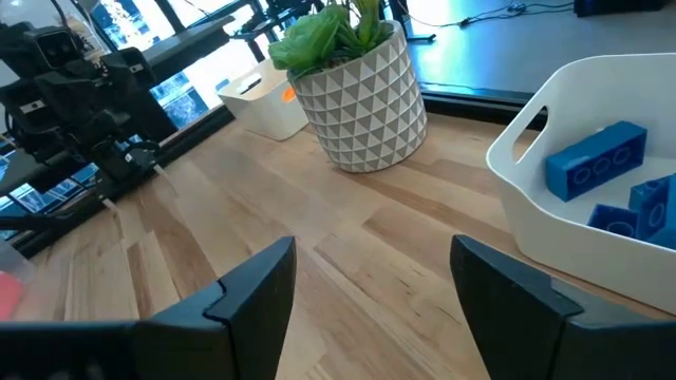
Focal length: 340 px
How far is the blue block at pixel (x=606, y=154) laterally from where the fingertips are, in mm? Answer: Estimate: 176 mm right.
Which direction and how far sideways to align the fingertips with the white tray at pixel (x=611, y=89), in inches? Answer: Looks like 7.3 in right.
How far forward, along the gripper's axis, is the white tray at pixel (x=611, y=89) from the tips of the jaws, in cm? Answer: Something like 16.3 cm.
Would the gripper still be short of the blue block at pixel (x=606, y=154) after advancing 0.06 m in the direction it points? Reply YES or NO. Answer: YES
